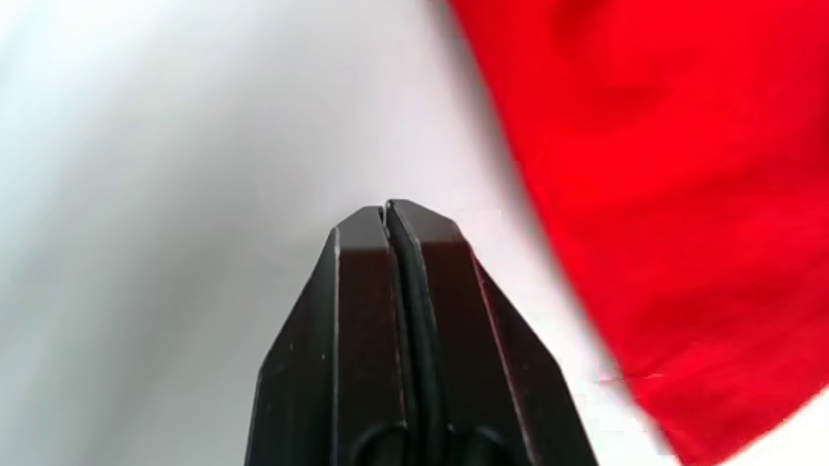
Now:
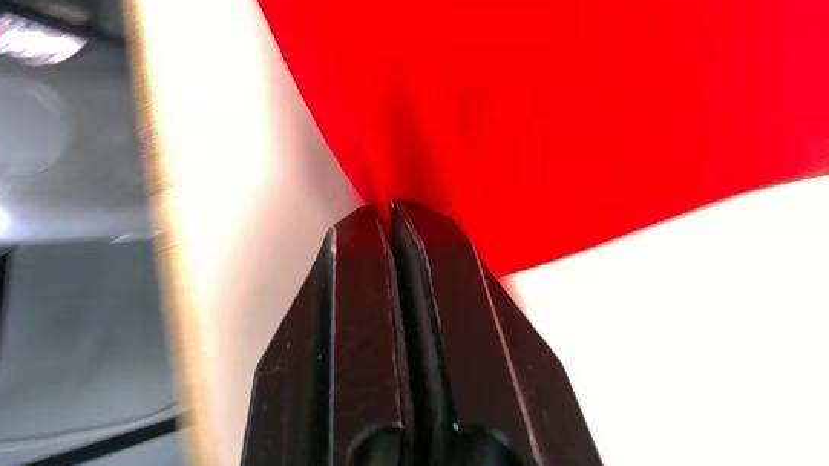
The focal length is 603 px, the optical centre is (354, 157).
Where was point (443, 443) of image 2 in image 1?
on the gripper
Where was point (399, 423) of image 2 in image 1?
on the gripper
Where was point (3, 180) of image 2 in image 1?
out of view
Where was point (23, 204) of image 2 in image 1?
out of view
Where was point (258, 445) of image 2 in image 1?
on the gripper
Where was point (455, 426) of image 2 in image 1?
on the gripper
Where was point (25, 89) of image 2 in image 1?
out of view
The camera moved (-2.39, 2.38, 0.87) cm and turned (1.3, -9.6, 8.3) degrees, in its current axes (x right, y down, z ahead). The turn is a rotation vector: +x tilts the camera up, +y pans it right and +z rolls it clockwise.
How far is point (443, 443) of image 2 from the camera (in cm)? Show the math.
Same point in image 1: it moves with the camera, so can't triangulate
Depth by eye ≈ 5.7 cm
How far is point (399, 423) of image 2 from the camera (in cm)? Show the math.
Same point in image 1: it moves with the camera, so can't triangulate
Depth by eye ≈ 5.6 cm
